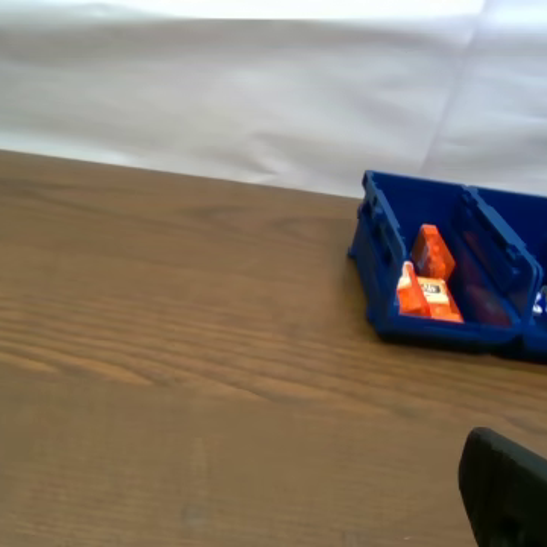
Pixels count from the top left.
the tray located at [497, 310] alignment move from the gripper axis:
7.8 inches to the right, then 4.6 inches down.
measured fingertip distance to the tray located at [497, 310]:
13.8 inches.
